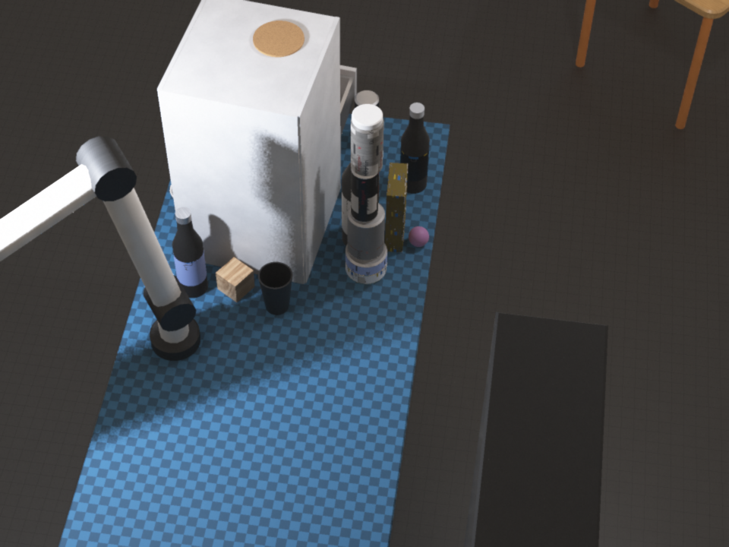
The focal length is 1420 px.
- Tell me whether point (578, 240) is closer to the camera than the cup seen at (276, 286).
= no
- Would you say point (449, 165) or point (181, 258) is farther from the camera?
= point (449, 165)
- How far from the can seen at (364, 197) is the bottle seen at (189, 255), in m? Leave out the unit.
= 0.36
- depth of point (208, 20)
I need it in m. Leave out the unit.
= 2.68
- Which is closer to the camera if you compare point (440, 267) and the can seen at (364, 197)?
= can seen at (364, 197)
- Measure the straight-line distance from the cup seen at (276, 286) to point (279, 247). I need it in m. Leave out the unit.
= 0.09
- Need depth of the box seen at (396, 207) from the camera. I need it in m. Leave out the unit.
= 2.84
